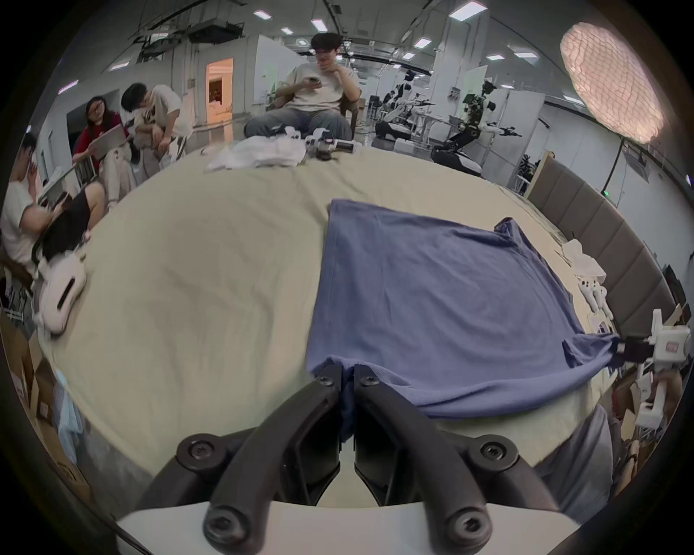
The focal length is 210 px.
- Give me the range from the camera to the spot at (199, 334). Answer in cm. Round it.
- 20 cm
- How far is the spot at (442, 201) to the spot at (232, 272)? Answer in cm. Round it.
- 57 cm
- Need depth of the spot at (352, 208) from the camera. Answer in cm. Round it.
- 41 cm
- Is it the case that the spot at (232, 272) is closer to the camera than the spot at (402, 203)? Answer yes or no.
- yes
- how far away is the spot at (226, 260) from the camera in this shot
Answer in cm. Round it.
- 28 cm
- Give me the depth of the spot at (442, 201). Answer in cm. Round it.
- 54 cm
